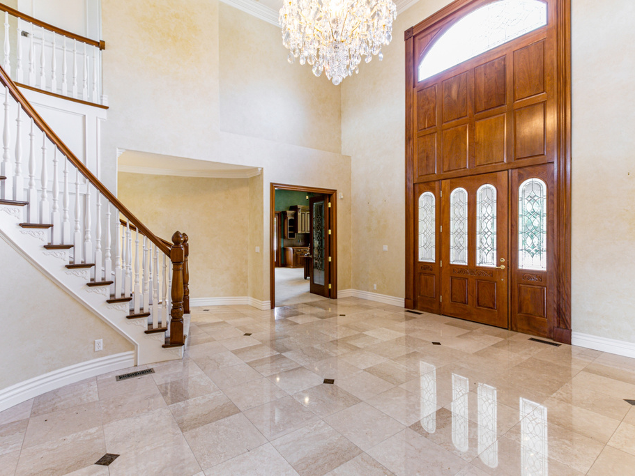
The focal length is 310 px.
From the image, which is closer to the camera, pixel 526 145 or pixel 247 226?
pixel 526 145

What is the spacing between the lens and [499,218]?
16.2 feet

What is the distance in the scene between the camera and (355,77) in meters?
7.26

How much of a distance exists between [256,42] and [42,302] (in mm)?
5716

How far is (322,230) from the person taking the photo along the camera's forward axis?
7.55 m

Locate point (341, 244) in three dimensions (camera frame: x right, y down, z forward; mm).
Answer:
(535, 159, 7218)

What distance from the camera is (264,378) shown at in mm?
3189

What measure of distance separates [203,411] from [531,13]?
6548 millimetres

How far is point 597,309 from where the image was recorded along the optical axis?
13.3 feet

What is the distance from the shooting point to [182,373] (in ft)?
10.8

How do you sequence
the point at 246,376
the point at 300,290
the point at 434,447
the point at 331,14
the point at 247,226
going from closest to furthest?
the point at 434,447 < the point at 246,376 < the point at 331,14 < the point at 247,226 < the point at 300,290

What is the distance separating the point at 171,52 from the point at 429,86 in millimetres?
4453

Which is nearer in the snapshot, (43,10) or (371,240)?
(43,10)

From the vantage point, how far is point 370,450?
214cm

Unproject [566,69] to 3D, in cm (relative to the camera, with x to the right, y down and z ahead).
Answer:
(328, -223, 423)

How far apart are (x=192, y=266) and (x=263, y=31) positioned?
4.93 meters

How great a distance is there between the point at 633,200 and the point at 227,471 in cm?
502

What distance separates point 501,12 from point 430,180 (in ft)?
8.95

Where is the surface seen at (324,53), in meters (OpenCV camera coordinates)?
(0.09, -2.39, 4.07)

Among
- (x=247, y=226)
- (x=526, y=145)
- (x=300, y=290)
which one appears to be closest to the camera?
(x=526, y=145)

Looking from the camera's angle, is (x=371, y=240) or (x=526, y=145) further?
(x=371, y=240)

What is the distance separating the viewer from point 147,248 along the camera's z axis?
12.1ft

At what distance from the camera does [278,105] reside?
255 inches
